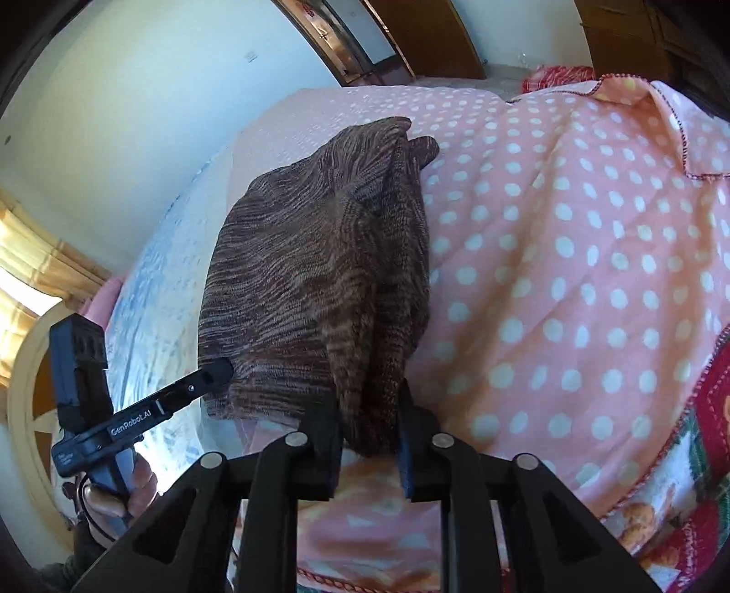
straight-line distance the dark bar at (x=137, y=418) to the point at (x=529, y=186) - 29.6 centimeters.
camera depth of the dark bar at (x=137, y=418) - 13.3 centimeters.
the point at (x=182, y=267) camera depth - 45.6 centimeters.
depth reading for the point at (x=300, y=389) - 13.3 centimeters.
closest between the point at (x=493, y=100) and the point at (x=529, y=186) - The point at (x=529, y=186).
